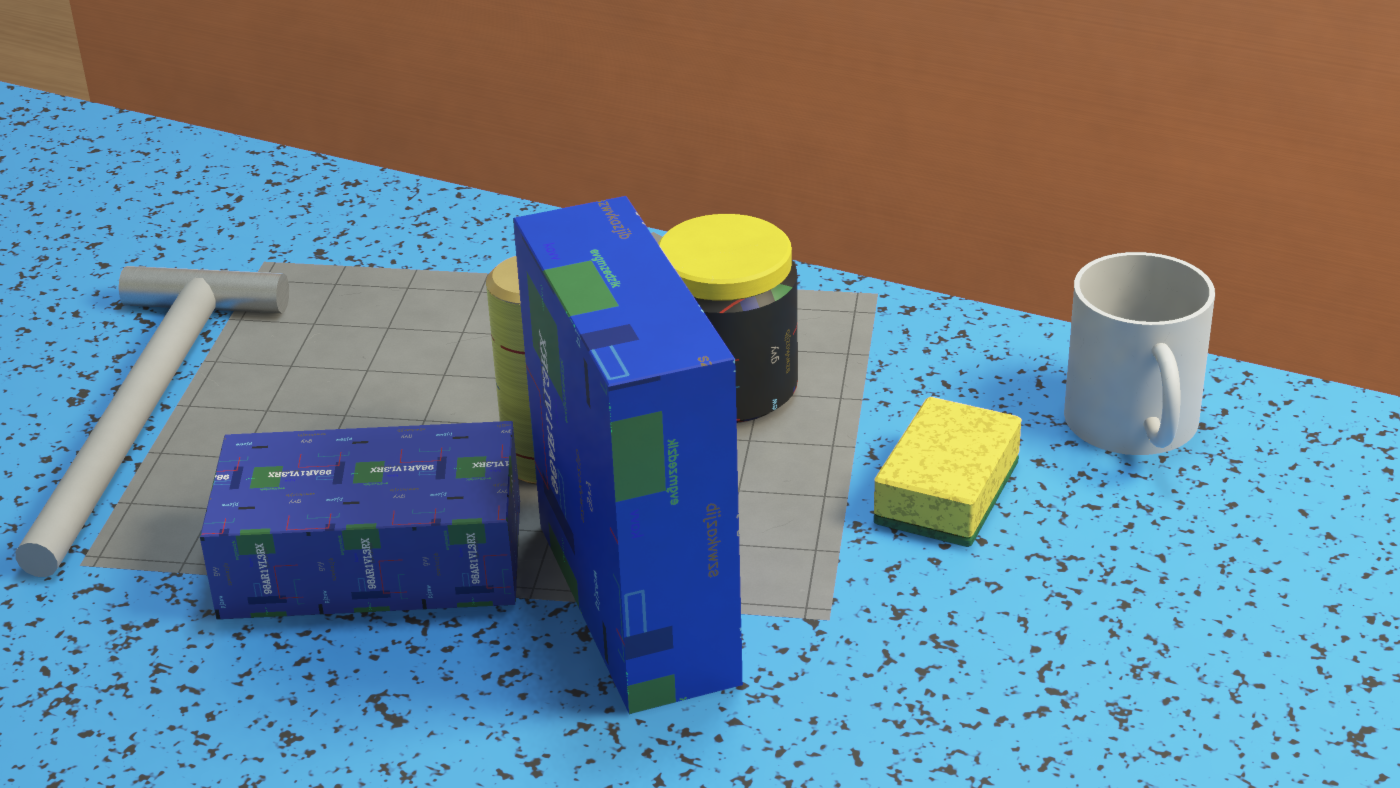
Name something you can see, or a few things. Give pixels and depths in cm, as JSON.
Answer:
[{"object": "sponge", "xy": [947, 471], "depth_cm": 122.8}, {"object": "box", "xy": [363, 520], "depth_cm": 116.3}]

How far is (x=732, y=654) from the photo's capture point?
111.8 centimetres

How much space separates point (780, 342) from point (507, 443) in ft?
0.63

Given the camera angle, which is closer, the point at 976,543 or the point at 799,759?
the point at 799,759

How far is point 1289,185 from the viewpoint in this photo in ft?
5.26

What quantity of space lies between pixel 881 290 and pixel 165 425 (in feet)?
1.57

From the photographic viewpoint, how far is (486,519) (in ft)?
3.81

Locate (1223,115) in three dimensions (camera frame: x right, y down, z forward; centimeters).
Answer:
(38.8, -20.6, 159.7)

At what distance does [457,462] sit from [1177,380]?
0.41 meters

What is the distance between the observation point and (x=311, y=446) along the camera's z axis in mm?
1222

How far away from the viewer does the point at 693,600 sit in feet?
3.57

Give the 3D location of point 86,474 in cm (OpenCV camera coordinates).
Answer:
(-36.0, 4.7, 126.6)

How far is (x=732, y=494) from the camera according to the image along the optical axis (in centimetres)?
106.1

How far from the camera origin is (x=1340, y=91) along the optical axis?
5.074 feet

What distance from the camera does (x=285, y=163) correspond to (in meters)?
1.63

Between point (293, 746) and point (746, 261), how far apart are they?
1.299ft

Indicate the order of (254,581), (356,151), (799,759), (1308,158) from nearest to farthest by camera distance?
(799,759) < (254,581) < (1308,158) < (356,151)

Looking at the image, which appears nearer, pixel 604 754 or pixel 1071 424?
pixel 604 754
